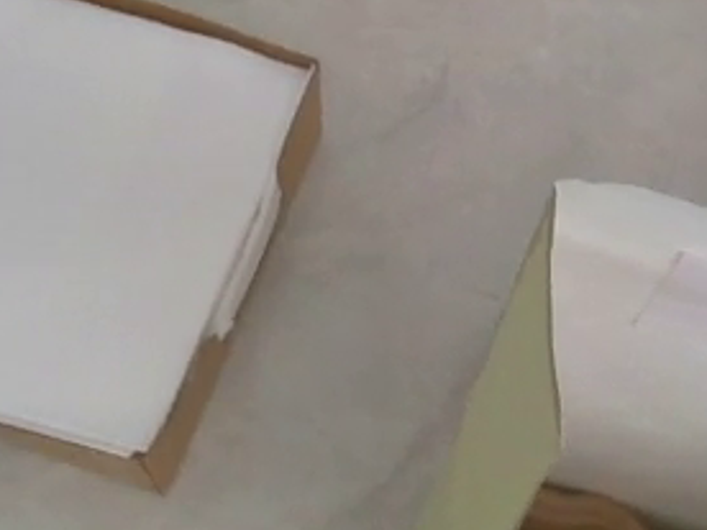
farther from viewpoint pixel (505,218) vs pixel (595,426) = pixel (505,218)
pixel (557,298) depth (inches) = 10.1
camera-to-pixel (564,203) distance (inches) = 8.5
measured depth of pixel (669,224) (inches) = 8.5
depth to pixel (544,290) (inches) = 8.1
sensor-to-pixel (270,47) distance (inches) = 19.2
